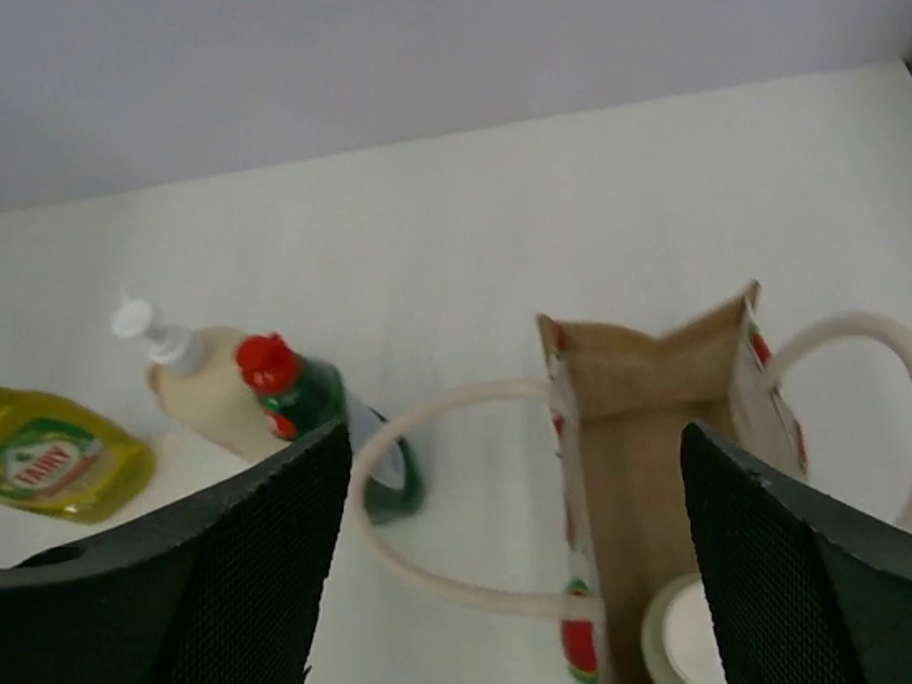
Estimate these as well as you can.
Question: I wonder which is closer to the gripper fingertips, the white cap at (177, 347) or the bag at (625, 389).
Answer: the bag

Question: How far across, left or right, is the dark green bottle at (303, 397) from the jaws? Use centimetres.
Answer: left 12.3 centimetres

Question: What forward advance puts the fingertips level with the dark green bottle at (303, 397)? Use centimetres.
Answer: 13.0 centimetres

